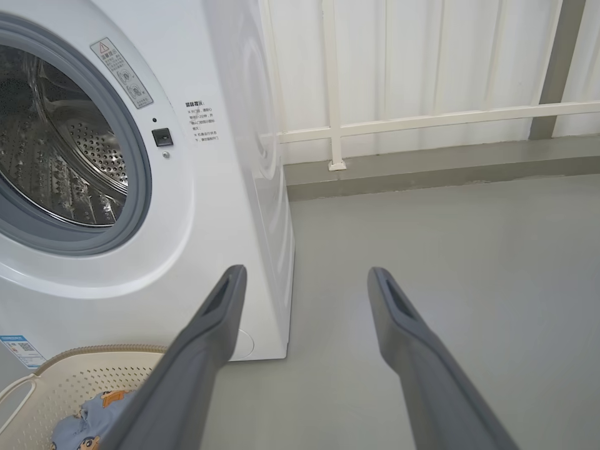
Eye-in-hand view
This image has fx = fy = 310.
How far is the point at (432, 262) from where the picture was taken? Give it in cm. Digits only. 79.7
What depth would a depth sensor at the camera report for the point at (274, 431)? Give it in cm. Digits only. 48.7
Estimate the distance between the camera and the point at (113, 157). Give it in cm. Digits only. 68.8
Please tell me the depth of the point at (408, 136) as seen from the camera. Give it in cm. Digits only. 125.6
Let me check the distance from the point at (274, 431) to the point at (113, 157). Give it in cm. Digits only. 64.4
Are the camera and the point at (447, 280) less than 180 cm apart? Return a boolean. True
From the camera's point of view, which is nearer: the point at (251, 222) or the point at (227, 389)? point at (251, 222)
